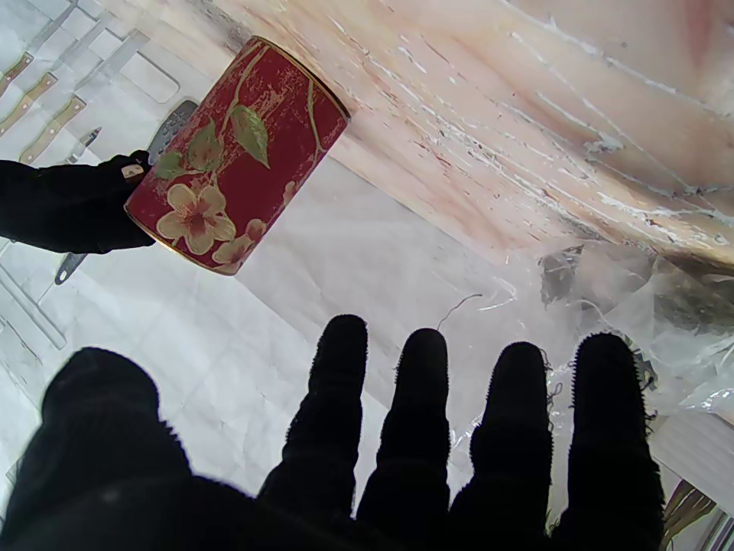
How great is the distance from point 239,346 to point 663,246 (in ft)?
1.834

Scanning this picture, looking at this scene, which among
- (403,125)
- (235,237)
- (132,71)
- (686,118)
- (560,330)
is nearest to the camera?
(686,118)

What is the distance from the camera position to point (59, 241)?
33.4cm

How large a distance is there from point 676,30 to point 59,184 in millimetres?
368

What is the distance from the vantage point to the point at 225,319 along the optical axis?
2.107ft

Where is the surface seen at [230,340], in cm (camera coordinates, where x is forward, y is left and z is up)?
(63.4, 20.0, -9.8)

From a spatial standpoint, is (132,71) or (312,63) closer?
(312,63)

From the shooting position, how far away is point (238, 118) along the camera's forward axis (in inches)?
12.32

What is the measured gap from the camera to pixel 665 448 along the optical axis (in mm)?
498

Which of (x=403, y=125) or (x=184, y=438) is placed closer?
(x=403, y=125)

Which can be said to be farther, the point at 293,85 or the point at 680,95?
the point at 293,85

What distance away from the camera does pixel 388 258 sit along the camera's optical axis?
61.8 centimetres

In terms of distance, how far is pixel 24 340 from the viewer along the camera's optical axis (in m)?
0.706

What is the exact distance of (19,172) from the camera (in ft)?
1.031

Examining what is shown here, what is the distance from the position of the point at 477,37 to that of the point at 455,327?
466 mm

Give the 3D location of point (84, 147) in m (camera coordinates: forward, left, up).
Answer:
(0.751, 0.478, 0.216)

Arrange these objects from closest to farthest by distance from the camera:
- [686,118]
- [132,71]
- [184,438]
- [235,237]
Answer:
1. [686,118]
2. [235,237]
3. [184,438]
4. [132,71]

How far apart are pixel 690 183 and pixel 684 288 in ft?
0.197

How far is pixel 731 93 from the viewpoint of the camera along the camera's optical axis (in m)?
0.101

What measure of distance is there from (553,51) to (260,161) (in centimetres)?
24.0

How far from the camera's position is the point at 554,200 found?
0.238 meters

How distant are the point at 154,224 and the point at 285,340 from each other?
0.331 m

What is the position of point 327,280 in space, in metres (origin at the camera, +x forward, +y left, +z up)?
(0.626, 0.056, -0.008)
